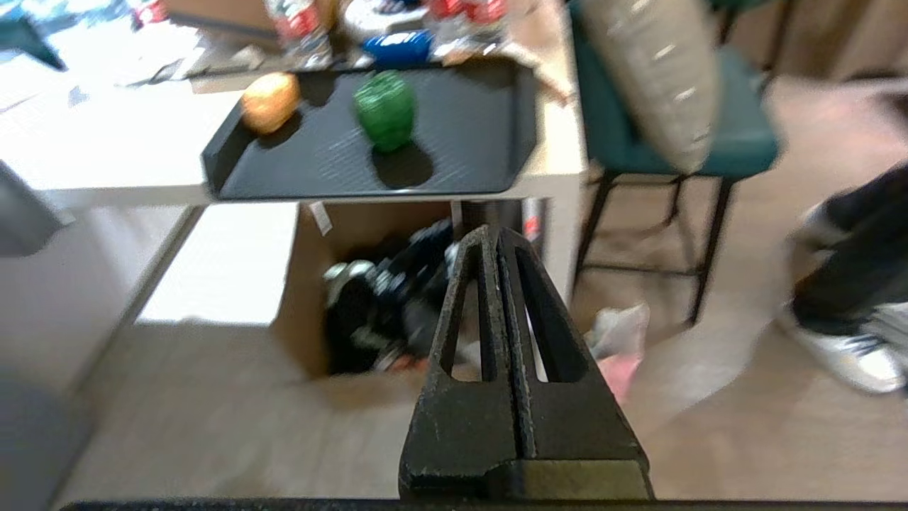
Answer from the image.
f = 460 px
Do you know how wide the green bell pepper at column 385, row 108 is? No need to be exact. Spell it out.
Seven centimetres.
If I drew a straight line from the black tray at column 455, row 157 to the green bell pepper at column 385, row 108, how long would it be? No need to be exact. Spell it out.
Ten centimetres.
The open cardboard box at column 369, row 298 or the tan potato at column 269, row 101: which one is farther away from the camera?
The open cardboard box.
